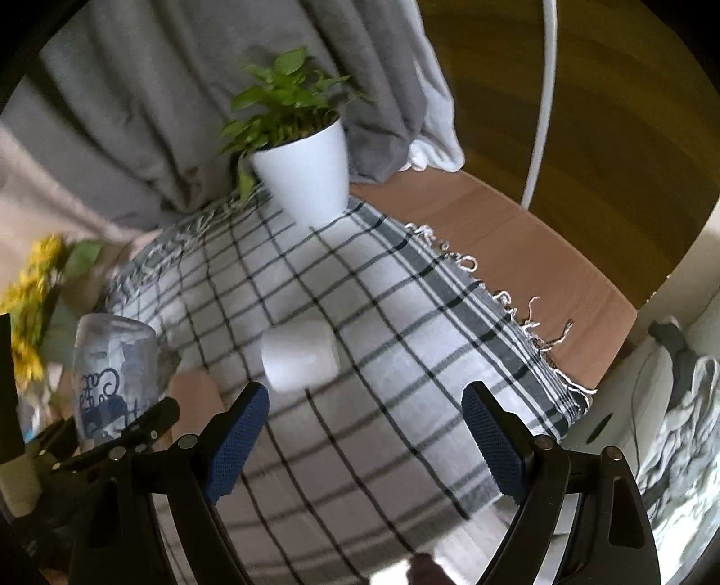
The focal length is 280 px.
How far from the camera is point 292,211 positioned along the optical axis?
402 millimetres

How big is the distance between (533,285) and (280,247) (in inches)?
14.50

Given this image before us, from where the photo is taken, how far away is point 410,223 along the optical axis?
0.39 m

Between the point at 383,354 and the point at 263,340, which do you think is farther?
the point at 383,354

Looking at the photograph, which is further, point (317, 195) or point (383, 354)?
point (317, 195)

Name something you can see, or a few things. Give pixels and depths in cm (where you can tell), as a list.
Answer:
- checked cloth (360,315): 32.3 cm
- green plant (302,180): 33.9 cm
- white cylinder (300,356): 24.6 cm
- cup (115,374)

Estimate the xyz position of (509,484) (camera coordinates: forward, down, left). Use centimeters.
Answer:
(6.4, 5.4, -4.5)

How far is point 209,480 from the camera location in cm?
5.9

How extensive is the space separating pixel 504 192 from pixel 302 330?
0.40 metres

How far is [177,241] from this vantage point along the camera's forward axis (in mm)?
445

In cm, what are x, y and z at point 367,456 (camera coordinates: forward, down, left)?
(24.0, 14.1, -0.4)

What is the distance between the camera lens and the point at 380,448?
24.2 centimetres

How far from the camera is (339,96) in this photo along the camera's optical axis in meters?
0.36

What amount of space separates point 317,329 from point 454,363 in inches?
5.67

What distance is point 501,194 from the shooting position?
0.41 m

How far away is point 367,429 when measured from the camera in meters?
0.26

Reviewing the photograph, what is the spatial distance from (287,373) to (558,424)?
0.910 feet

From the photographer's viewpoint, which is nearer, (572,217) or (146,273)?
(572,217)
